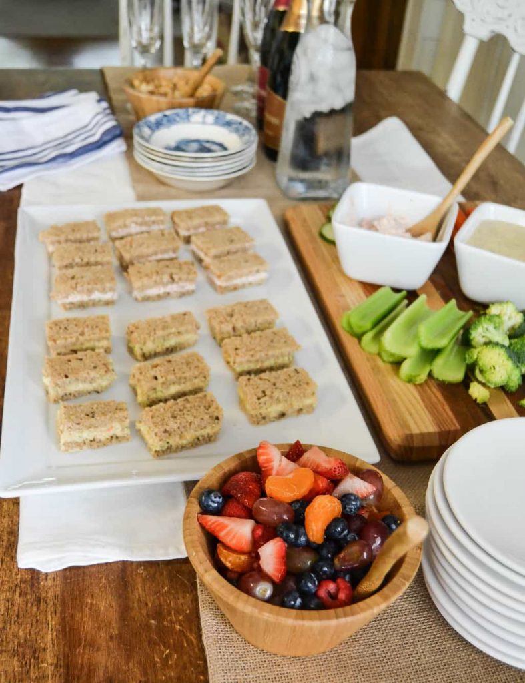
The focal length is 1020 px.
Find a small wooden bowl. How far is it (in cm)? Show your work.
Pixel: (283, 620)
Edges: (185, 542), (389, 603)
Size in pixels = √((389 − 185)² + (603 − 542)²) = 213 px
Physical size ≈ 13.9 cm
Depth = focal length × physical size / size in pixels = 1020 × 13.9 / 213 = 66.6 cm
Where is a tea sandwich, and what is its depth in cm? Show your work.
Pixel: (180, 423)
Edges: (141, 435), (222, 410)
Size in pixels = √((222 − 141)² + (435 − 410)²) = 85 px
Physical size ≈ 6.8 cm
Depth = focal length × physical size / size in pixels = 1020 × 6.8 / 85 = 81.6 cm
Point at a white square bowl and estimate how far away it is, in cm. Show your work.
Pixel: (387, 248)
Edges: (334, 212), (438, 260)
Size in pixels = √((438 − 334)² + (260 − 212)²) = 115 px
Physical size ≈ 11.1 cm
Depth = focal length × physical size / size in pixels = 1020 × 11.1 / 115 = 98.5 cm
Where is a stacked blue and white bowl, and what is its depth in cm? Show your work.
Pixel: (195, 147)
Edges: (133, 144), (256, 151)
Size in pixels = √((256 − 133)² + (151 − 144)²) = 123 px
Physical size ≈ 14.1 cm
Depth = focal length × physical size / size in pixels = 1020 × 14.1 / 123 = 116.9 cm
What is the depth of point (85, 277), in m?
0.96
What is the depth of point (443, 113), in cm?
145.4
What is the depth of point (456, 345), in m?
0.92
